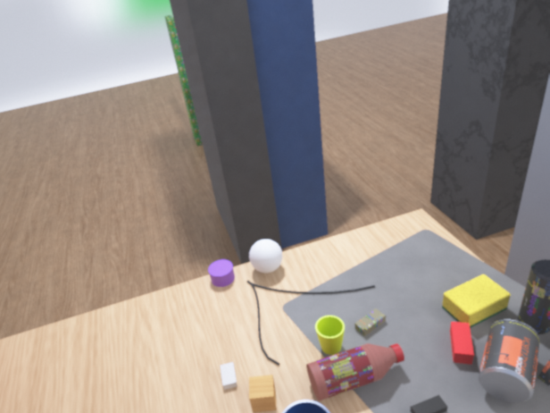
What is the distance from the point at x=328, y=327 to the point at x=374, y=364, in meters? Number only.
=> 0.123
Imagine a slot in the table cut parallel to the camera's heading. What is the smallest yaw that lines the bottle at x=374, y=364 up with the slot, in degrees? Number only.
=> 77
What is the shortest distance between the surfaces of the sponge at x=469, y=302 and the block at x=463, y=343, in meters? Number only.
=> 0.007
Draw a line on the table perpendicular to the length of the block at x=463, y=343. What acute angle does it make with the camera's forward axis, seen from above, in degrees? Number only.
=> 77
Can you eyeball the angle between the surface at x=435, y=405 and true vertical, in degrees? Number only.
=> 89
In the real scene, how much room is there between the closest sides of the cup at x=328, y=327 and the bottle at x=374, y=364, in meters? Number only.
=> 0.023
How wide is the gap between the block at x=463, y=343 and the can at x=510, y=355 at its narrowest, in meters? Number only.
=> 0.015
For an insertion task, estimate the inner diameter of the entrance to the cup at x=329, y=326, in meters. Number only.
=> 0.046
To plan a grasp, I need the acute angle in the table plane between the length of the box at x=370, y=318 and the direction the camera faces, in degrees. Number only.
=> 58
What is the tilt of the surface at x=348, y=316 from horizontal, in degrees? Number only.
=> 0
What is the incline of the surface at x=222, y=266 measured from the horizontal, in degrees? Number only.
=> 0
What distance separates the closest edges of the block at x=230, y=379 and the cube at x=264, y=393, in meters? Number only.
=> 0.030
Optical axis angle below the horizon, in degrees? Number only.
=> 34
